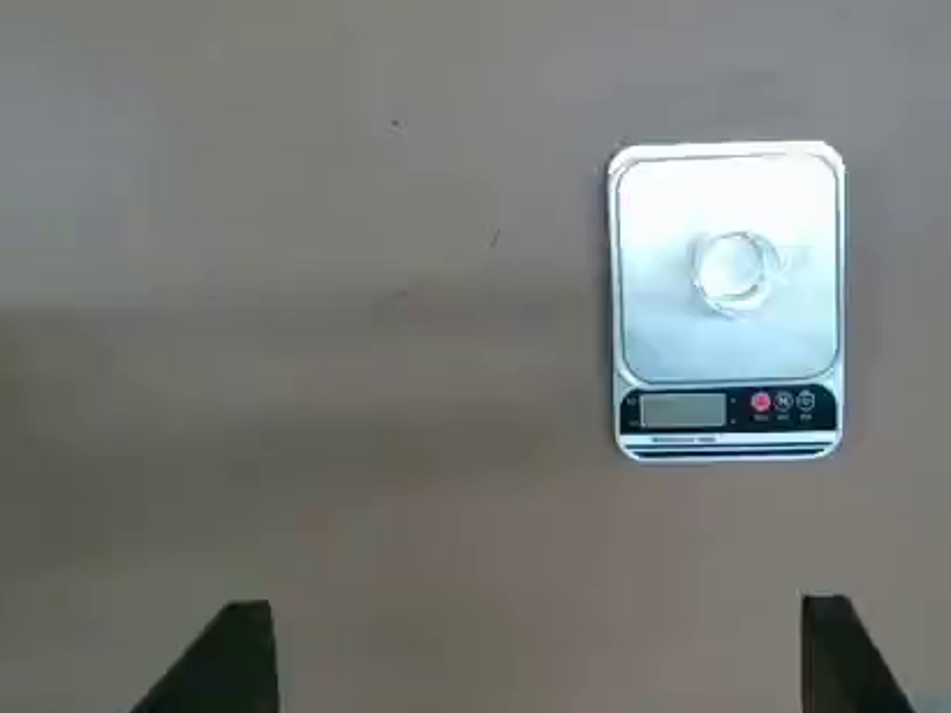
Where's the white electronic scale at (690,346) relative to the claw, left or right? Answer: right
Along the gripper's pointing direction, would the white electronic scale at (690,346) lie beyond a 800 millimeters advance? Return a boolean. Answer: false
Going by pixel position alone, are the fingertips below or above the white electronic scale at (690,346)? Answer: below
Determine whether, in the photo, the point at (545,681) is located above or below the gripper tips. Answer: below
